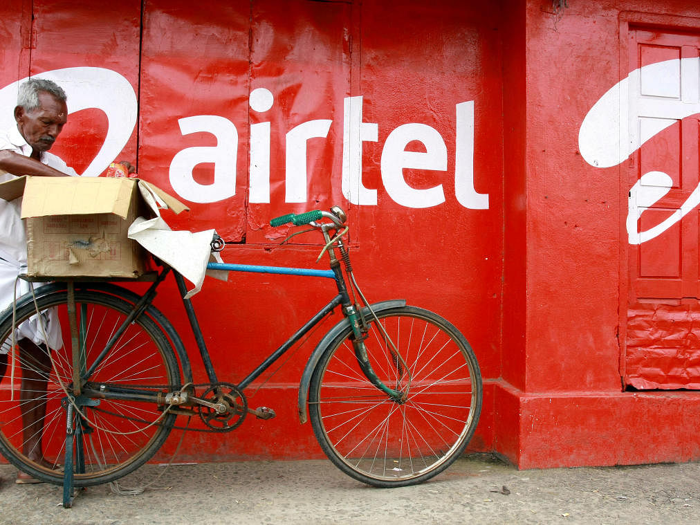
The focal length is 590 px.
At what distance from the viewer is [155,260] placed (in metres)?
2.87

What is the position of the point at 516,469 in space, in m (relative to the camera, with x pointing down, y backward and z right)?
(1.18, -3.37, 0.95)

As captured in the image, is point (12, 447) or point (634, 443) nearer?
point (12, 447)

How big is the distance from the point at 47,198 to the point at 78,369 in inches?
32.5

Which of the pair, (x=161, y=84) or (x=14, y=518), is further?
(x=161, y=84)

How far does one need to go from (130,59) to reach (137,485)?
2439 mm

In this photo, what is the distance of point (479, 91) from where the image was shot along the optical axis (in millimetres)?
3778

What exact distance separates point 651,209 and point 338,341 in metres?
2.13

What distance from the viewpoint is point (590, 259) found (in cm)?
347

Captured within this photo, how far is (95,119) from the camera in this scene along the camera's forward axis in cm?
352

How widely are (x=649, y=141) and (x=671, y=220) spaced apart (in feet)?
1.67

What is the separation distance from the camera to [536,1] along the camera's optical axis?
11.4 ft

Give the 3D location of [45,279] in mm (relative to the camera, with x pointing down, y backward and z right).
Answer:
(76, -2736, -1396)

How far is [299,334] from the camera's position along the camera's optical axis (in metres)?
3.06

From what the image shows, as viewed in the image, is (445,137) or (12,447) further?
(445,137)

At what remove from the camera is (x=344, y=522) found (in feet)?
8.83

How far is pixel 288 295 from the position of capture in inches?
141

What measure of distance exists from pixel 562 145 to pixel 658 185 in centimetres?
70

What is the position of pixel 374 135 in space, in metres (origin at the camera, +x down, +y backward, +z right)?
(-0.79, -3.70, 0.15)

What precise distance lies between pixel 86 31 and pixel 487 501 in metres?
3.47

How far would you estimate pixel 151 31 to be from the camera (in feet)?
11.8
